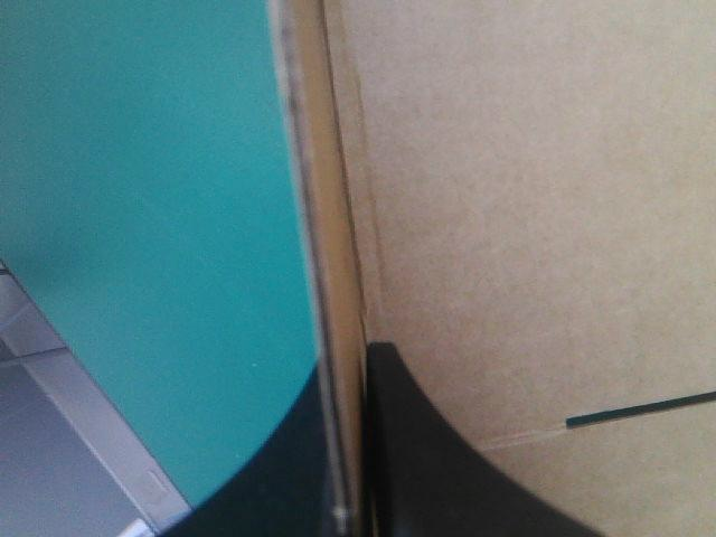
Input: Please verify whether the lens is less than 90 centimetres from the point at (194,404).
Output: yes
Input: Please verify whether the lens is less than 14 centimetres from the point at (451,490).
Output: yes
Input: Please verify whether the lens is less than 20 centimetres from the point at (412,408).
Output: yes
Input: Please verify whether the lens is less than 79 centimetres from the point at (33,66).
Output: yes
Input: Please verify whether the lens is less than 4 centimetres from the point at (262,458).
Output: no
